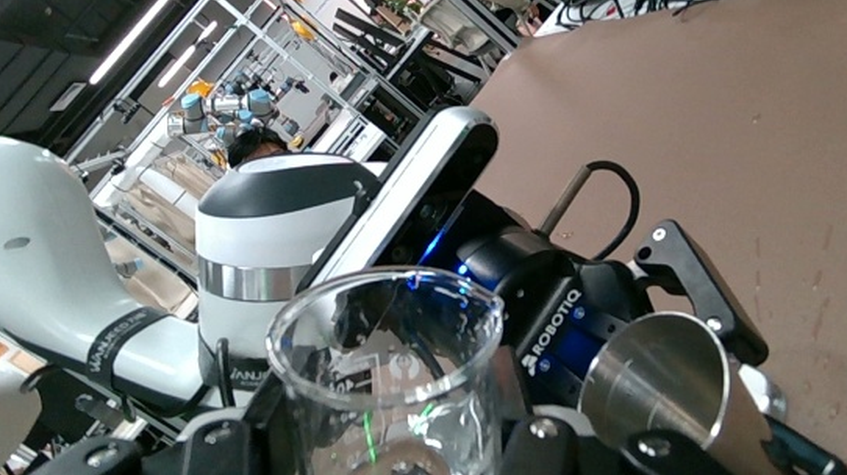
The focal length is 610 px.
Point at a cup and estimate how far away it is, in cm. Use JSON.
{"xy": [382, 352], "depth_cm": 15.7}
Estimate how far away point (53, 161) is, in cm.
44.6
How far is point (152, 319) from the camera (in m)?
0.42
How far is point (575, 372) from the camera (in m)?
0.27
